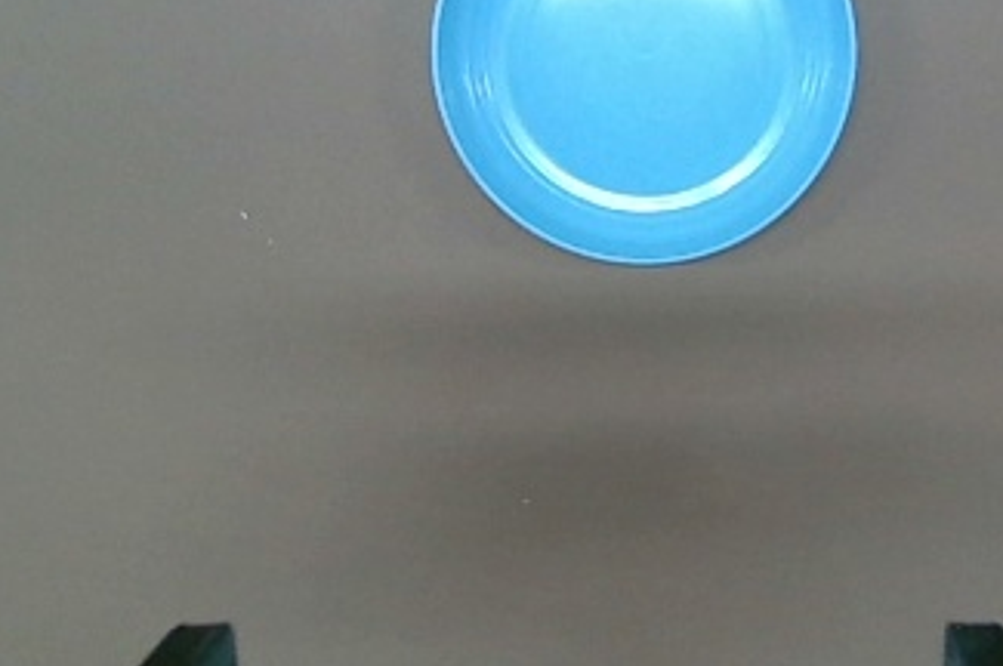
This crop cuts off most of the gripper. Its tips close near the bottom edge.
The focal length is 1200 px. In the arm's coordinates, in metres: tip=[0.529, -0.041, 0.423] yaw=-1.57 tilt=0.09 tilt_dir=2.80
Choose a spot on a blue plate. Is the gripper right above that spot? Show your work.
Blue plate: at (643, 16)
Going straight down, the gripper lands at: (674, 179)
Gap right in the picture ≈ -0.014 m
Gap up in the picture ≈ 0.078 m
Picture right, in the arm's axes = (cos(yaw), sin(yaw)) = (cos(-1.57), sin(-1.57)) = (0.001, -1.000)
Picture up, in the arm's axes = (-sin(yaw), cos(yaw)) = (1.000, 0.001)
Move = gap right × picture right + gap up × picture up = -0.014 × (0.001, -1.000) + 0.078 × (1.000, 0.001) = (0.078, 0.014) m
Goal = tip + move = (0.529, -0.041) + (0.078, 0.014) = (0.607, -0.027) m
Distance to move = √(0.078² + 0.014²) = 0.079 m
Lined up (within 0.02 m)? 0.079 ≥ 0.02, so no
